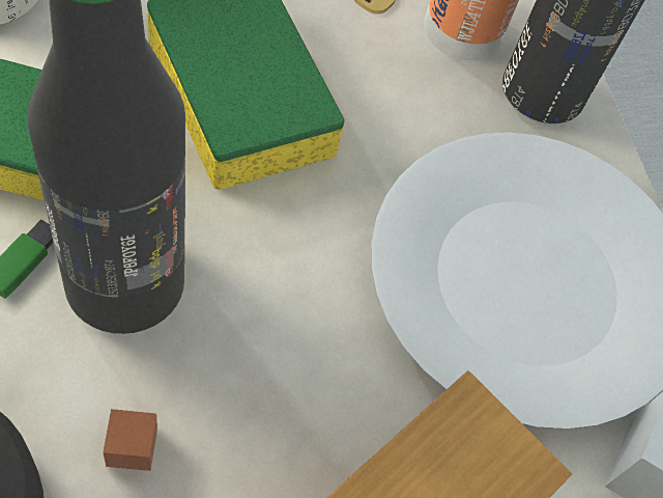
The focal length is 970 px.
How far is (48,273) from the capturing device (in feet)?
1.62

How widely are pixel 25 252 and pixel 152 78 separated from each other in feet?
0.57

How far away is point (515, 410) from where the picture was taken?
473 millimetres

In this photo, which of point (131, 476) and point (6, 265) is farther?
point (6, 265)

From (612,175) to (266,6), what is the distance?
221 mm

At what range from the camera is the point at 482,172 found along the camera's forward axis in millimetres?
549

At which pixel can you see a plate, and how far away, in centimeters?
(535, 278), 52.7 centimeters

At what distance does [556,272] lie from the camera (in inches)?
20.92

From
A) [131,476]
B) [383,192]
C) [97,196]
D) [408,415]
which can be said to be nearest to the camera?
[97,196]

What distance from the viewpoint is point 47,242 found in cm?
49.7

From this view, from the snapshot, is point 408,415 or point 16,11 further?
point 16,11

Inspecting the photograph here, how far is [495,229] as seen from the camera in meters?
0.54

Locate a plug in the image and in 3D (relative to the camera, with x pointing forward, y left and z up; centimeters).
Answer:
[19,260], at (48.8, 15.6, -0.6)

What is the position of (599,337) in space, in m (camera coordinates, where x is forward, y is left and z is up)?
(0.514, -0.143, -0.047)

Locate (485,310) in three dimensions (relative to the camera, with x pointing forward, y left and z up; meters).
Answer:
(0.513, -0.082, -0.033)

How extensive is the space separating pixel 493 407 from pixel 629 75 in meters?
1.32

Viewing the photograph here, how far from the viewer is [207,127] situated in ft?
1.68

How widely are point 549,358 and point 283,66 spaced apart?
0.21m

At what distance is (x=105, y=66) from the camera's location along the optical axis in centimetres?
33.4

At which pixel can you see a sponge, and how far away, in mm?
[244, 86], 529 mm
